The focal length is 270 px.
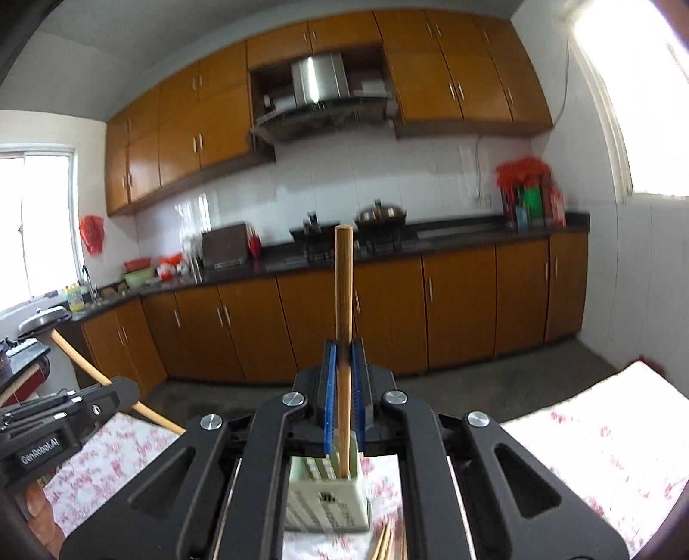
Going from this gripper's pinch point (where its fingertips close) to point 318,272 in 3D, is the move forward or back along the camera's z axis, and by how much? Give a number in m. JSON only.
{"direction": "forward", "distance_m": 1.211}

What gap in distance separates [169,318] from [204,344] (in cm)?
32.5

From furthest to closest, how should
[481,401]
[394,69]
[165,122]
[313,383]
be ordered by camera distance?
[165,122], [394,69], [481,401], [313,383]

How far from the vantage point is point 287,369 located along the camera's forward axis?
1.495 metres

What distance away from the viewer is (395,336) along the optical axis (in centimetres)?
138.7

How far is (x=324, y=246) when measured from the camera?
155.9cm

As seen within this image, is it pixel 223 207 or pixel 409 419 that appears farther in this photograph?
pixel 223 207

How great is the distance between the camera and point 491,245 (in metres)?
1.217

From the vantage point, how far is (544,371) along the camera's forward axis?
113.4cm

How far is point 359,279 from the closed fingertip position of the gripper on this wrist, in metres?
1.205

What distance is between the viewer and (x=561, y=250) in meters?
1.162

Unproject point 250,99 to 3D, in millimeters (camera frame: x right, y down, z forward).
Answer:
(-598, -1157, 1343)

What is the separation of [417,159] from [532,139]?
1.018m

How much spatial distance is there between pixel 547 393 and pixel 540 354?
1.277 feet

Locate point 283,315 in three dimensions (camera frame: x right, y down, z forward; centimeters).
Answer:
(-33.0, 19.6, 141.1)

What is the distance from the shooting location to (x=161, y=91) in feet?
4.373

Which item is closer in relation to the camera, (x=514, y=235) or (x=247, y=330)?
(x=514, y=235)

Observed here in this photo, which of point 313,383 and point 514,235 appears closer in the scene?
point 313,383

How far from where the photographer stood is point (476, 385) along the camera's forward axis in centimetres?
123.3

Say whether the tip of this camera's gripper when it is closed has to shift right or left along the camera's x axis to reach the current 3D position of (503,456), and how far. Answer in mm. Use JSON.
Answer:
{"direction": "right", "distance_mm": 42}

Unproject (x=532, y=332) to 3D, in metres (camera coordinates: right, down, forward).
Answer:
(1.143, 0.322, 1.301)

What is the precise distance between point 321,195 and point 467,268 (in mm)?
1100

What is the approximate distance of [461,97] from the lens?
122.0 centimetres

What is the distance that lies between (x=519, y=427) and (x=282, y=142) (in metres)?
1.998

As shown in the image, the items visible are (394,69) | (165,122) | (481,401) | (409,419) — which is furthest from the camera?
(165,122)

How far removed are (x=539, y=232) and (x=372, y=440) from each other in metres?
1.608

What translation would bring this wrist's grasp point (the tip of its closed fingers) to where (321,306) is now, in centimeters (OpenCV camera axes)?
(-11.9, 10.0, 125.0)
